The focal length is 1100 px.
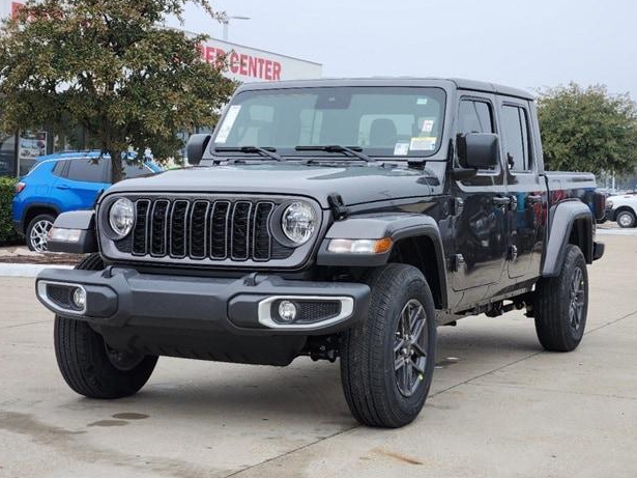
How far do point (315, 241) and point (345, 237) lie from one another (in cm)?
16

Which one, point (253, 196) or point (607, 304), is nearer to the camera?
point (253, 196)

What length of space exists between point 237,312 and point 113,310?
696mm

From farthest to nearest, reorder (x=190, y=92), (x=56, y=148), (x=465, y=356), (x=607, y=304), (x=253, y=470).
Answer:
1. (x=56, y=148)
2. (x=190, y=92)
3. (x=607, y=304)
4. (x=465, y=356)
5. (x=253, y=470)

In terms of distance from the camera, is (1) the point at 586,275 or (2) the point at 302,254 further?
(1) the point at 586,275

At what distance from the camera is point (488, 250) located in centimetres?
724

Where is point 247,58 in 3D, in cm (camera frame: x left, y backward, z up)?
(212, -3267, 535)

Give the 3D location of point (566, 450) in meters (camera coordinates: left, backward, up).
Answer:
(-1.23, -5.47, -1.05)

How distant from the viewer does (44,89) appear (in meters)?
16.0

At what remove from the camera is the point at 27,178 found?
57.2 feet

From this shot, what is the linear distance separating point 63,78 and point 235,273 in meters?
10.9

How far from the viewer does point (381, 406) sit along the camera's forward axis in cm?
561

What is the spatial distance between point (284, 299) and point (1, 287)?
800 cm

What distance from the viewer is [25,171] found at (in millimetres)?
24759

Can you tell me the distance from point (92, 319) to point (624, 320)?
669 centimetres

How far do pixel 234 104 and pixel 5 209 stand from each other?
12.3m

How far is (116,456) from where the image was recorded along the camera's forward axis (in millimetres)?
5166

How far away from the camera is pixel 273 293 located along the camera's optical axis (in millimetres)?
5297

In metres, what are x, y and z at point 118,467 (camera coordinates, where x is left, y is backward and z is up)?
(0.90, -4.98, -1.03)

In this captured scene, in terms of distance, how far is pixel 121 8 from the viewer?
16.0 m

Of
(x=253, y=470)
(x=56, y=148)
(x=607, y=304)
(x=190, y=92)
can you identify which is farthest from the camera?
(x=56, y=148)

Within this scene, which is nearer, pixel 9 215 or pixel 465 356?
pixel 465 356

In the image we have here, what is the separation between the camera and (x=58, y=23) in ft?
52.6
